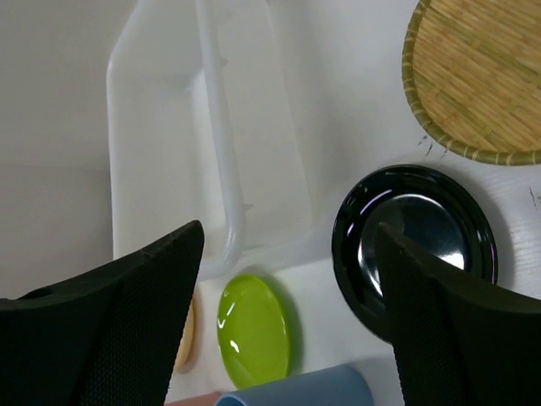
How far off are the gripper fingertips from the woven disc at pixel (505, 67)? Round it. 21 cm
From the fingertips, how far forward (along the gripper axis) is the green plate at pixel (253, 328)? Round it. 7 cm
My fingers vs the green plate at pixel (253, 328): how far apart, left to right? Round it. 6 cm to the left
